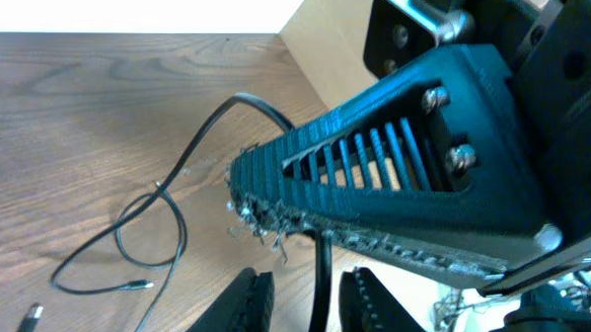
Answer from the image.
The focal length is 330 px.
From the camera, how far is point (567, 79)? Approximately 7.1 centimeters.
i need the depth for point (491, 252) Approximately 7.5 centimeters.
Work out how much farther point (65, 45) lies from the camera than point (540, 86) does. Approximately 48.4 centimeters.
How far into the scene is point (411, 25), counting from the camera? Approximately 13.3 centimeters.
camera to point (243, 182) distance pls Approximately 9.2 centimeters.
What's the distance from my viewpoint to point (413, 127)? Approximately 10.1 centimeters.
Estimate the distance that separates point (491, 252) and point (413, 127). Approximately 4.3 centimeters.
